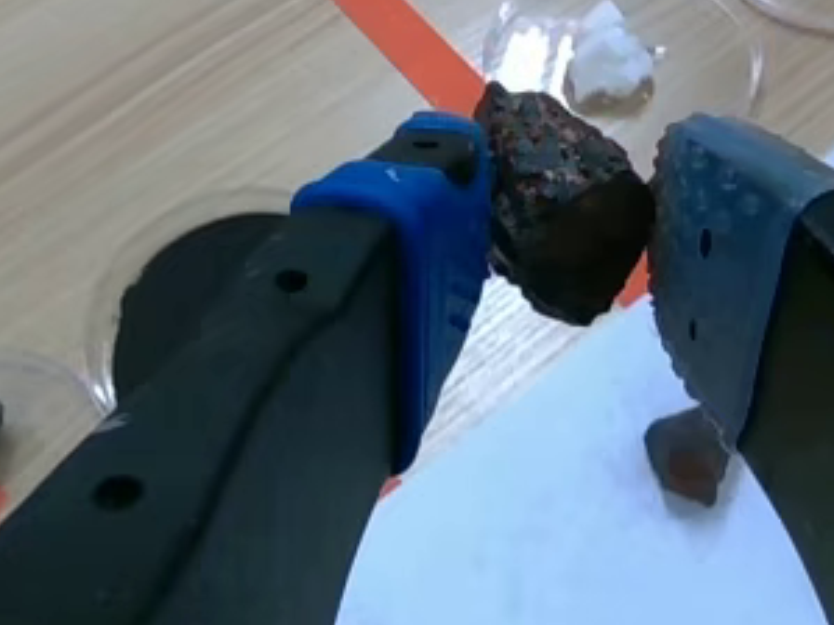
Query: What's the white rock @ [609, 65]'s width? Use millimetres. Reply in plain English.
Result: To grasp the white rock @ [609, 65], the gripper must open about 25 mm.
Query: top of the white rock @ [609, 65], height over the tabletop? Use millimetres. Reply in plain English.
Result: Measured up from the tabletop, the highest point of the white rock @ [609, 65] is at 17 mm.
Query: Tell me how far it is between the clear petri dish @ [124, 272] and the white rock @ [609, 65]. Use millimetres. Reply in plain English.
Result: A straight line from the clear petri dish @ [124, 272] to the white rock @ [609, 65] would be 170 mm long.
